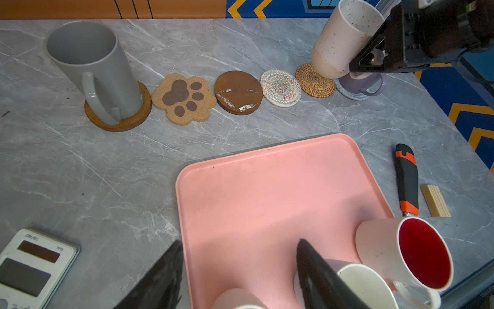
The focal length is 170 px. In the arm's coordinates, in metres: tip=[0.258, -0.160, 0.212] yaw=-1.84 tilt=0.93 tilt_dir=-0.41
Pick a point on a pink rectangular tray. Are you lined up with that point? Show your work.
Pink rectangular tray: at (258, 200)
Going straight down, the gripper lands at: (215, 245)
Offset right in the image ≈ 0.072 m
Offset up in the image ≈ 0.067 m
Image right, in the arm's axes = (cos(yaw), sin(yaw)) = (cos(-1.84), sin(-1.84)) = (-0.266, -0.964)
Image up, in the arm's axes = (-sin(yaw), cos(yaw)) = (0.964, -0.266)
Move = offset right × image right + offset up × image up = 0.072 × (-0.266, -0.964) + 0.067 × (0.964, -0.266) = (0.045, -0.087) m
Target = tip + move = (0.258, -0.160) + (0.045, -0.087) = (0.303, -0.247) m
Distance to move = √(0.045² + (-0.087)²) = 0.098 m
Lined up (within 0.02 m)? 0.098 ≥ 0.02, so no
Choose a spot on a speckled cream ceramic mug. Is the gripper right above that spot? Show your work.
Speckled cream ceramic mug: at (337, 56)
Going straight down, the gripper lands at: (215, 245)
Offset right in the image ≈ 0.189 m
Offset up in the image ≈ 0.275 m
Image right, in the arm's axes = (cos(yaw), sin(yaw)) = (cos(-1.84), sin(-1.84)) = (-0.266, -0.964)
Image up, in the arm's axes = (-sin(yaw), cos(yaw)) = (0.964, -0.266)
Move = offset right × image right + offset up × image up = 0.189 × (-0.266, -0.964) + 0.275 × (0.964, -0.266) = (0.215, -0.255) m
Target = tip + move = (0.258, -0.160) + (0.215, -0.255) = (0.473, -0.415) m
Distance to move = √(0.215² + (-0.255)²) = 0.334 m
Lined up (within 0.02 m)? 0.334 ≥ 0.02, so no
